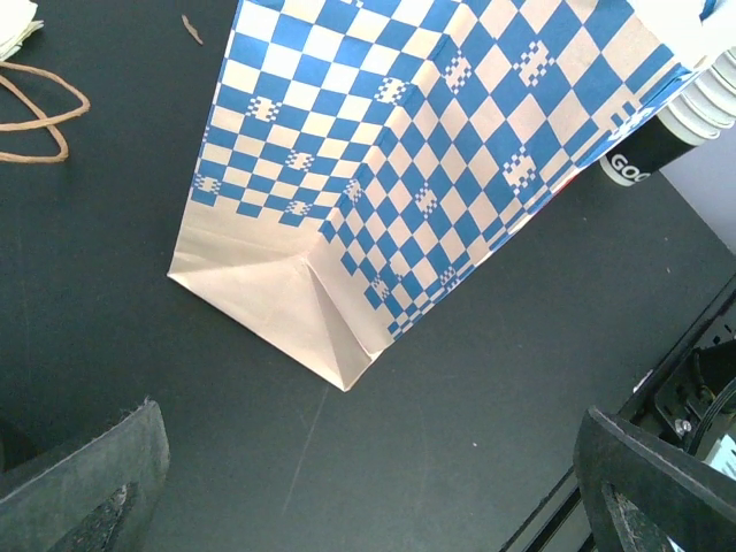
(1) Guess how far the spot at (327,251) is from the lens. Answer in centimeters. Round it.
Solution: around 26 cm
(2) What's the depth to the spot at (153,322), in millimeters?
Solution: around 299 mm
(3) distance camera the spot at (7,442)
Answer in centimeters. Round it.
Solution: around 24 cm
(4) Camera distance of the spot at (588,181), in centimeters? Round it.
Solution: around 57 cm
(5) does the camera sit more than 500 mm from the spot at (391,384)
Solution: no
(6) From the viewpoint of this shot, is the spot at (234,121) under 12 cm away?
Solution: no
